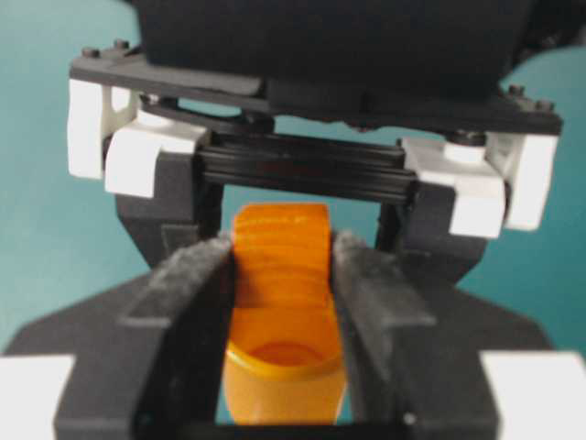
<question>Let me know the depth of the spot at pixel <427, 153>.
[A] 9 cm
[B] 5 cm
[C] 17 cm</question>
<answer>C</answer>
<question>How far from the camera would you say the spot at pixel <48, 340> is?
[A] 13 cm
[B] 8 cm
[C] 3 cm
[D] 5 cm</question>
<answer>B</answer>
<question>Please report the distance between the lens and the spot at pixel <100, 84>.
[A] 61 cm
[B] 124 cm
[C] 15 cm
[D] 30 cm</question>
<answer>C</answer>
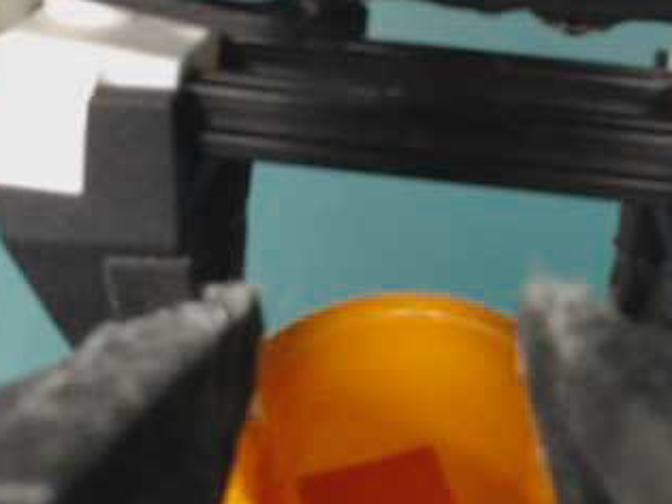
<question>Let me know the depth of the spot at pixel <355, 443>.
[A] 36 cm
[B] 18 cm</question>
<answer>B</answer>
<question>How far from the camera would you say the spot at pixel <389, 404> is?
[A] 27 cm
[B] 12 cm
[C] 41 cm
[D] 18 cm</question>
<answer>D</answer>
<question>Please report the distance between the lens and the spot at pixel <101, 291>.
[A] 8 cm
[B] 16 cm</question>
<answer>B</answer>
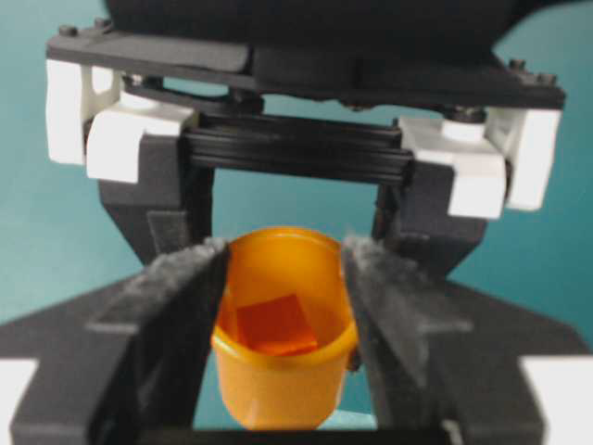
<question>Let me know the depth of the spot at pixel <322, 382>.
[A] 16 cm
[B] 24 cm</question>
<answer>A</answer>
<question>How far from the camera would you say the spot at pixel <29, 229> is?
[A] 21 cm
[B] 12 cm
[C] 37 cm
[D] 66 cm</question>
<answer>C</answer>
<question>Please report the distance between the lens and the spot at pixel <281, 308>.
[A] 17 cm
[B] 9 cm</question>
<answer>A</answer>
